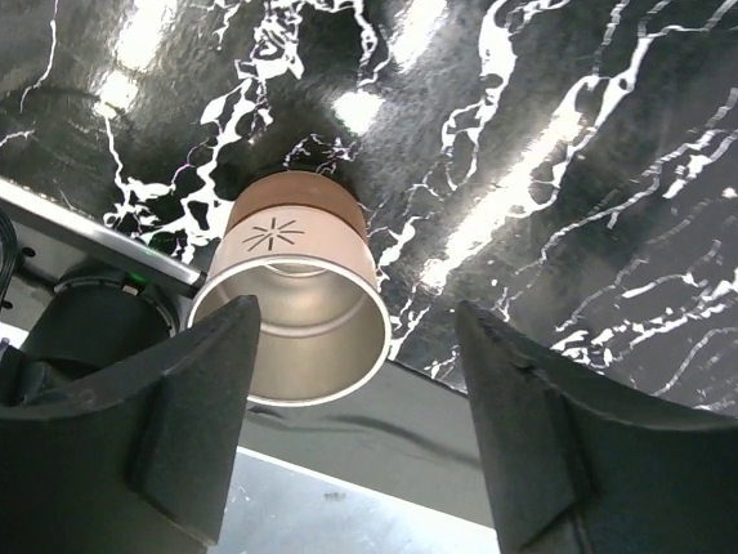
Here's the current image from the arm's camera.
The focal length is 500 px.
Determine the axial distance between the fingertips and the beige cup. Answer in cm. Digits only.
3.2
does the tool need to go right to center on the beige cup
No
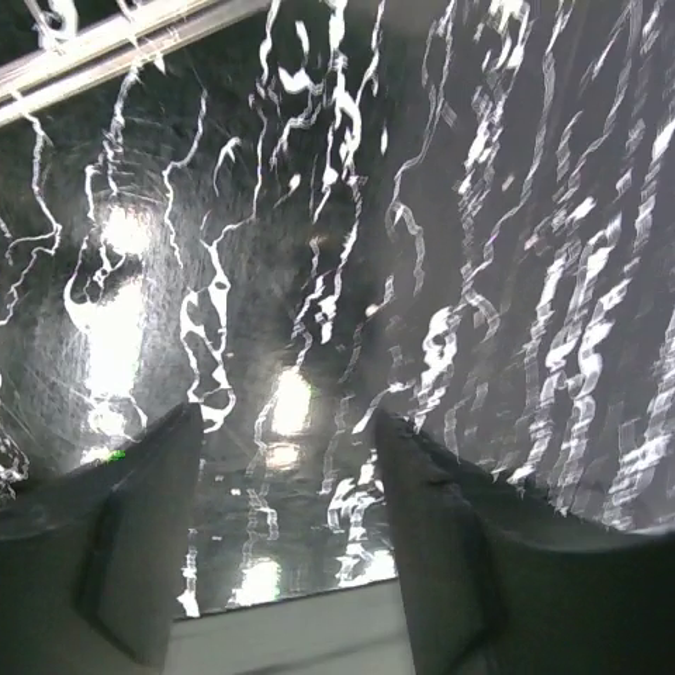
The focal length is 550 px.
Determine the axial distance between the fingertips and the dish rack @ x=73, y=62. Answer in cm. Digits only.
14.8
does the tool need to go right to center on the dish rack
No
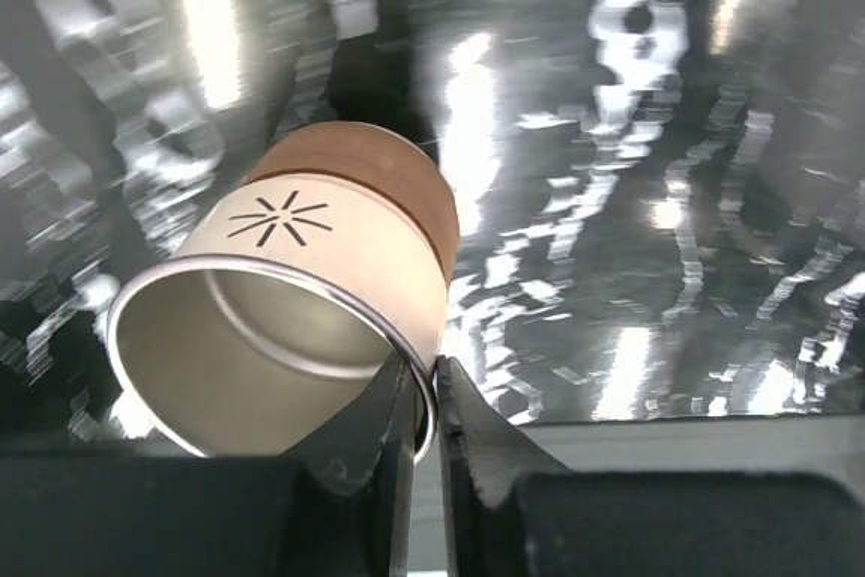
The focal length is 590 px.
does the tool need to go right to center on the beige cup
No
